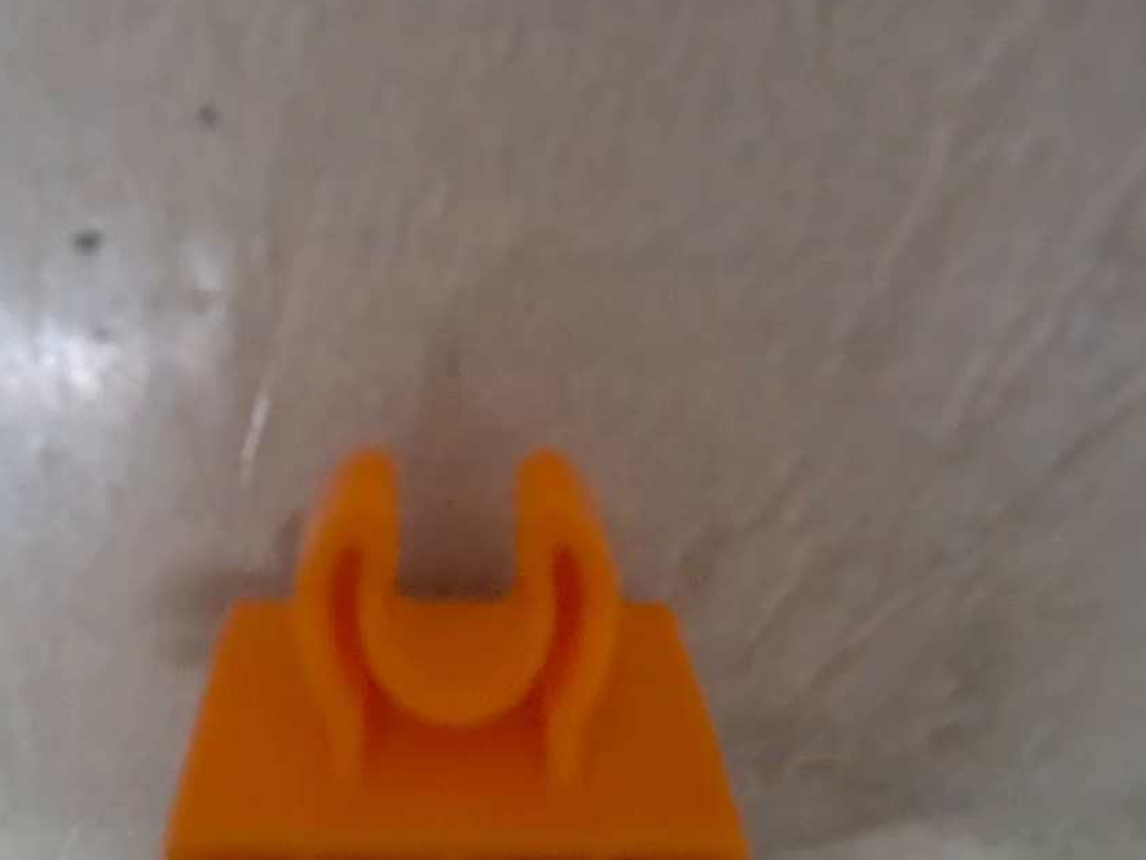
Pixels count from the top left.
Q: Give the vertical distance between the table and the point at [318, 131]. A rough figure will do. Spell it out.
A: Zero inches.
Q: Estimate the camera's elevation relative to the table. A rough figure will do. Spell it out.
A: Two inches.
